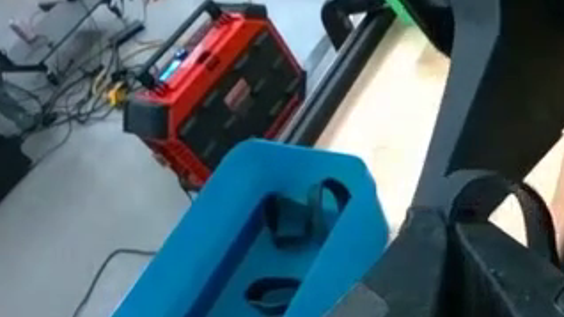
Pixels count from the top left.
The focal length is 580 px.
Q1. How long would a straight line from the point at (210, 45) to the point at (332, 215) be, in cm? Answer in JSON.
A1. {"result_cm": 136.4}

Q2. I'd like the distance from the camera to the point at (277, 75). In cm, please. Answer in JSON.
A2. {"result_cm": 188.1}

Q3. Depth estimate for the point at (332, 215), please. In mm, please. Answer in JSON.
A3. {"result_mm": 432}

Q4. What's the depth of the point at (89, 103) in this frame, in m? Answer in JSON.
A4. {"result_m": 2.755}

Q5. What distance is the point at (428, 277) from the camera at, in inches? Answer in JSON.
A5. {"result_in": 2.9}

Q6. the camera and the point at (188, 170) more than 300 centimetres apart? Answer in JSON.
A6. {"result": false}

